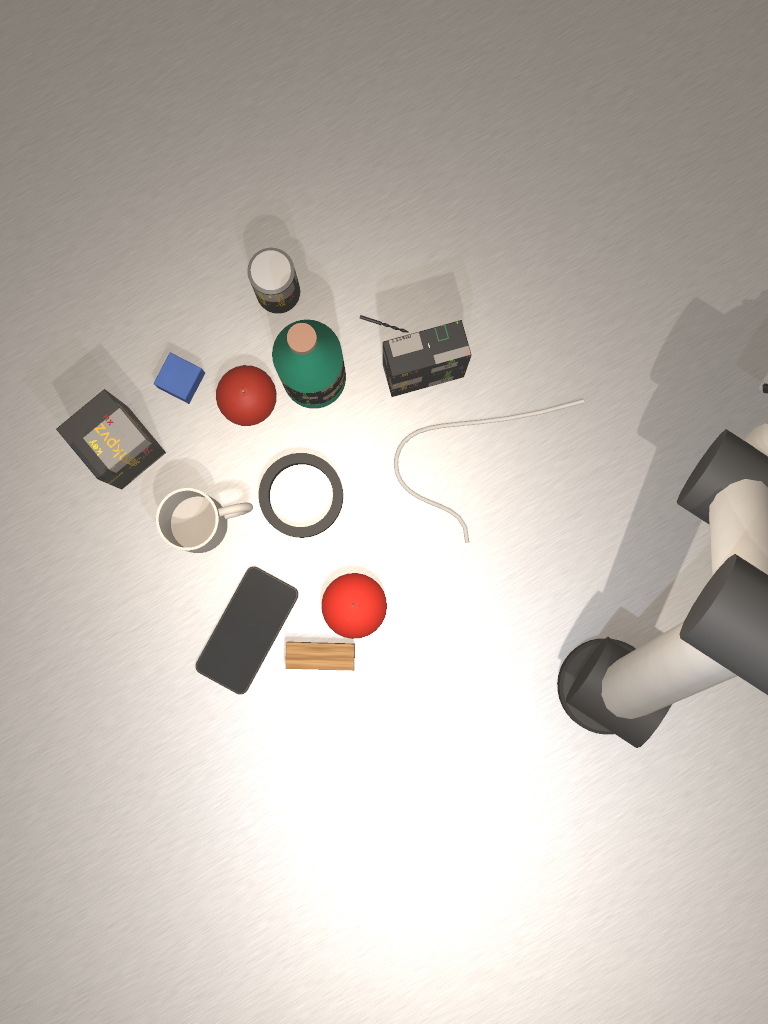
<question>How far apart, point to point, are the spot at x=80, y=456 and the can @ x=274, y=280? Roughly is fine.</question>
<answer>1 foot.</answer>
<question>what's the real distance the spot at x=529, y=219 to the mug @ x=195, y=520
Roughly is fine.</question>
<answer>2 feet.</answer>
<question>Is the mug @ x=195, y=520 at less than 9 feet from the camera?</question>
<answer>Yep.</answer>
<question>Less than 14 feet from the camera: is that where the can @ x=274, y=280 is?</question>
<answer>Yep.</answer>
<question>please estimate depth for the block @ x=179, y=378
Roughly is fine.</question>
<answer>6 feet.</answer>
